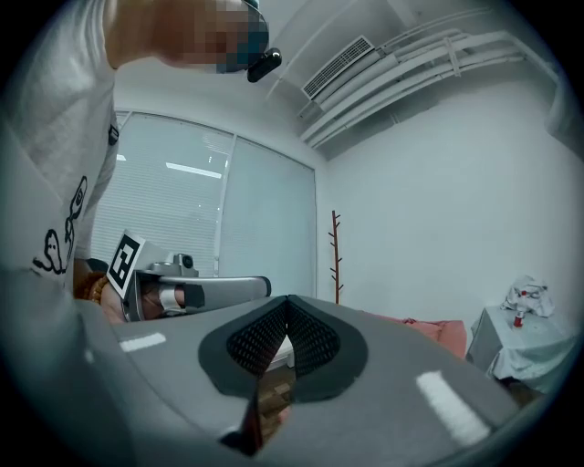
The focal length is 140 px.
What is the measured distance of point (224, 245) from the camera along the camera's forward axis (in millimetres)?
1003

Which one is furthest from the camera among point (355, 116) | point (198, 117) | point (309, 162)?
point (309, 162)

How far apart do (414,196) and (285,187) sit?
126.0 cm

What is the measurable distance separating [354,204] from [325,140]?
92.8cm

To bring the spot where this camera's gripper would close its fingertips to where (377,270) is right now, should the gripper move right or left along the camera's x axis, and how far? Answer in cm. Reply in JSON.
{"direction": "right", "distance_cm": 86.4}

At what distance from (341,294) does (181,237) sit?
1.69 metres

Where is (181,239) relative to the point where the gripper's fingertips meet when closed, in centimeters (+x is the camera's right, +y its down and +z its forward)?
(-76.7, 1.0, 71.6)

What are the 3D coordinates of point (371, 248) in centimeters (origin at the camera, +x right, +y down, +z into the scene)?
(82.9, 18.5, 128.8)

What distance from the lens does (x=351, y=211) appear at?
1531 mm

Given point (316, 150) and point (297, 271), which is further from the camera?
point (316, 150)

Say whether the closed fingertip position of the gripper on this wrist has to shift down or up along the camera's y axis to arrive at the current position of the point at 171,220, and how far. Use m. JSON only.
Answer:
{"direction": "up", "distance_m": 0.125}

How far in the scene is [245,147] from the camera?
118.6cm

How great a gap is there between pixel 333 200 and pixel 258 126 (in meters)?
1.28

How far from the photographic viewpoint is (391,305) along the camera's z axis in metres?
1.02

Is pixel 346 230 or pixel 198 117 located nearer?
pixel 198 117

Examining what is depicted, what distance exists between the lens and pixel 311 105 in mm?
1484

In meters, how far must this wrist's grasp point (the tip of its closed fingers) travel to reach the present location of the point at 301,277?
1.37

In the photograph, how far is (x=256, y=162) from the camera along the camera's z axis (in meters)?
1.24

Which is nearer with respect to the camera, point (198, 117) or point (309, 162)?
point (198, 117)

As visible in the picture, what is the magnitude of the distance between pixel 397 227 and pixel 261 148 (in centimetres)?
154.7

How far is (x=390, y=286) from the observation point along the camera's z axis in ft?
3.54

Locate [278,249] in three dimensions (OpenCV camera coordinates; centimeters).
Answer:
(-11.4, 17.8, 128.3)

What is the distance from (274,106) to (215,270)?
2.05 meters

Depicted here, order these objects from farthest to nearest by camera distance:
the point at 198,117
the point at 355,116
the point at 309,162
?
the point at 309,162
the point at 355,116
the point at 198,117

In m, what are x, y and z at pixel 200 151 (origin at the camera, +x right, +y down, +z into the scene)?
(-0.754, -0.657, 0.936)

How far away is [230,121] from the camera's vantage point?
3.641 ft

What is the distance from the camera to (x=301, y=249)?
1442 millimetres
